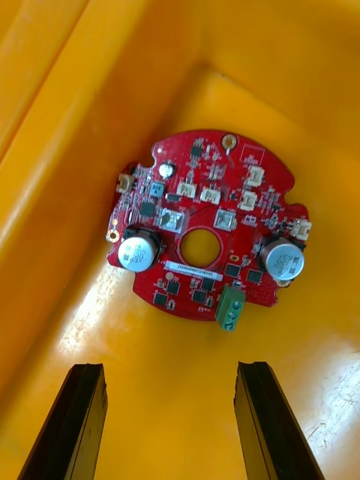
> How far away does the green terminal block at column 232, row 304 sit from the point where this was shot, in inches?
about 5.1 inches
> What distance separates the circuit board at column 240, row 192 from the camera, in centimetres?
about 13.2 centimetres
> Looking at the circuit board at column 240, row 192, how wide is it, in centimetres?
about 8.5 centimetres
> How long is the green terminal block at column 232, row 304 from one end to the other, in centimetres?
about 1.9 centimetres
